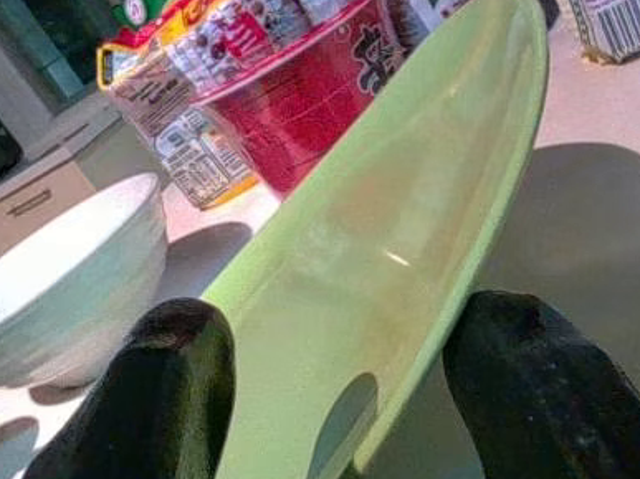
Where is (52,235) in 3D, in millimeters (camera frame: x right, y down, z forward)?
(-170, -2, 416)

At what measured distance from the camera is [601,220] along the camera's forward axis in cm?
21.8

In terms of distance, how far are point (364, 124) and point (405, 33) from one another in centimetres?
13.6

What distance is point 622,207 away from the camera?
0.22m

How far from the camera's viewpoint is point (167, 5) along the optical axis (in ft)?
1.74

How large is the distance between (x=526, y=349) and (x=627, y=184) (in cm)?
17.7

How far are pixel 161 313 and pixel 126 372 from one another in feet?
0.06

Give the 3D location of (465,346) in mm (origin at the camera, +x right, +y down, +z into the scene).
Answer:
(19, 14, 90)

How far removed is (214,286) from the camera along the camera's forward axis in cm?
29.6

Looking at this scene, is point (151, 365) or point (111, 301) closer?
point (151, 365)

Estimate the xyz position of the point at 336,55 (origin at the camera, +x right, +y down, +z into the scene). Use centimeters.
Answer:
(0.8, -9.2, 34.0)

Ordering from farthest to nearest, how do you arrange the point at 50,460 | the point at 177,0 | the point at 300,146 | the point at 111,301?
the point at 177,0 > the point at 300,146 > the point at 111,301 > the point at 50,460

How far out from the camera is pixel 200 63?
45.4cm

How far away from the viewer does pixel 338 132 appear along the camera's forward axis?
13.98 inches

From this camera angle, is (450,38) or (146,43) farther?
(146,43)

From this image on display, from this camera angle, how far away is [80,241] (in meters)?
0.41

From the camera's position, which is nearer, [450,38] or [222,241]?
[450,38]

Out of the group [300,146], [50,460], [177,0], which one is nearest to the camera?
[50,460]

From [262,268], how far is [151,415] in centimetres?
22.9

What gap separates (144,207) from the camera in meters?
0.32

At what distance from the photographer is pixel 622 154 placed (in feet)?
0.82

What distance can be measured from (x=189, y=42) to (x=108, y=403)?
414 mm
